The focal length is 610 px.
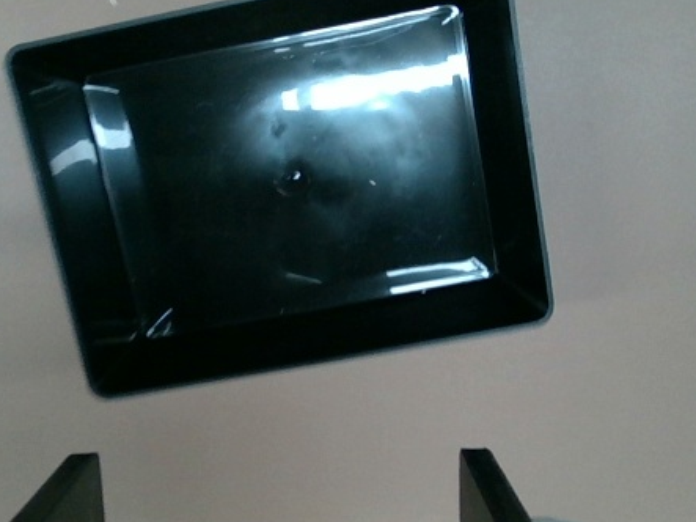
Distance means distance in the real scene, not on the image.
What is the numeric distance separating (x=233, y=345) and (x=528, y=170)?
0.252 m

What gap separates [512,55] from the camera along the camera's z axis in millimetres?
392

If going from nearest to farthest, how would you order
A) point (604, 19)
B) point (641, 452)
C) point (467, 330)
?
point (467, 330), point (604, 19), point (641, 452)

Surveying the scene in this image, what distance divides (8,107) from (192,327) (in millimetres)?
230

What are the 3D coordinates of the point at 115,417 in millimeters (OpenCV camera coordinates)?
(-202, 135, 521)

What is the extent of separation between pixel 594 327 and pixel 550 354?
4.2cm

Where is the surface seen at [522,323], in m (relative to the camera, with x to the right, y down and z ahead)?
(0.118, 0.042, 0.418)

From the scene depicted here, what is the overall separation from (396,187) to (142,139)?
0.207 metres

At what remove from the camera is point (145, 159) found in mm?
478

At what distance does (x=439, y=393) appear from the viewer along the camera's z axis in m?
0.525

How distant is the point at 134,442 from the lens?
0.526 meters

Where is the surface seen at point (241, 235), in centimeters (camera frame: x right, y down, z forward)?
(-8.7, -2.1, 49.3)

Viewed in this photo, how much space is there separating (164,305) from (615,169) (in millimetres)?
383

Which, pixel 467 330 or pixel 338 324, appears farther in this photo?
pixel 338 324

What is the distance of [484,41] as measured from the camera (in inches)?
17.08

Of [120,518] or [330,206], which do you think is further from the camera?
[120,518]

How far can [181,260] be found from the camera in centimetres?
49.6

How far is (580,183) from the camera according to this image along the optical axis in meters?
0.492

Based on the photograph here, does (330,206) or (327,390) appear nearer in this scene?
(330,206)

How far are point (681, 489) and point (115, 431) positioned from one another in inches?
19.56

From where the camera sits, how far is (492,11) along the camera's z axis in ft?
1.336

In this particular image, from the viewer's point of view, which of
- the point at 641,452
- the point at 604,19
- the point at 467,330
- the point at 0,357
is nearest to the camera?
the point at 467,330

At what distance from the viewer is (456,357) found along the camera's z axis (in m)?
0.518
